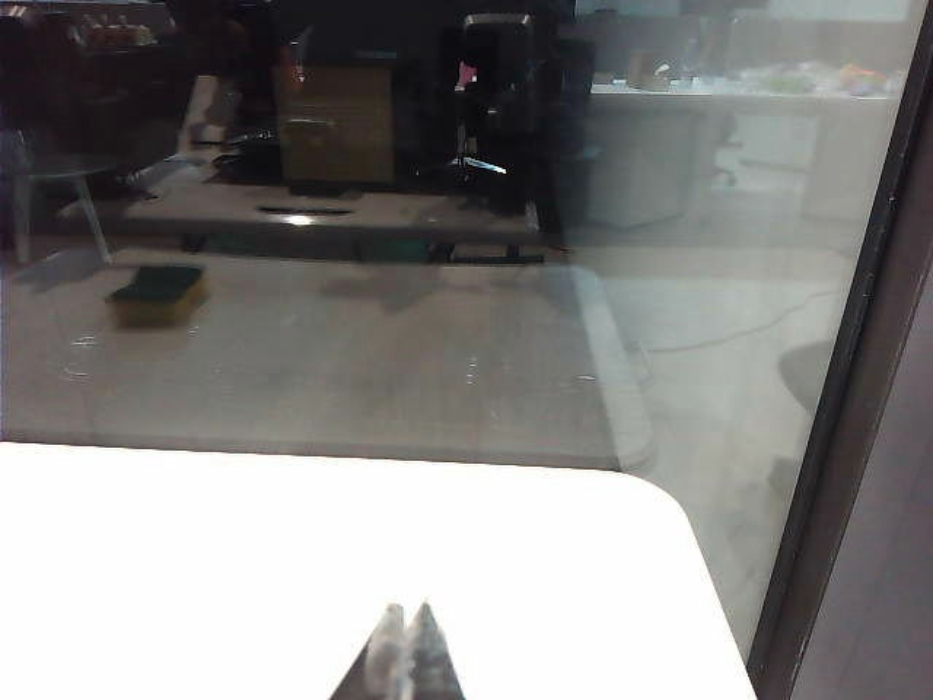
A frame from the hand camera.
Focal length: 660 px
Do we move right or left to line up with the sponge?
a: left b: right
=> a: left
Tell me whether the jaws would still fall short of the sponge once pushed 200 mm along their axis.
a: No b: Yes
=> b: Yes
